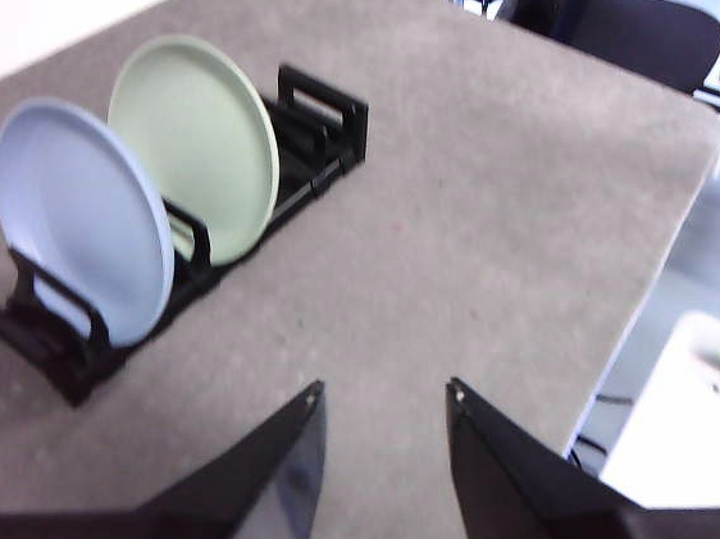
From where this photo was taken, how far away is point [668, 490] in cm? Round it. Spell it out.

Forty-six centimetres

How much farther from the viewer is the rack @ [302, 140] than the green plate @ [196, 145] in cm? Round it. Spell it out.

Ten centimetres

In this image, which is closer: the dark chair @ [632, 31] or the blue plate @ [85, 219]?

The blue plate

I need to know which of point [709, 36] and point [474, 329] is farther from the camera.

Point [709, 36]

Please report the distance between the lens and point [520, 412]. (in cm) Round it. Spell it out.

Forty-nine centimetres

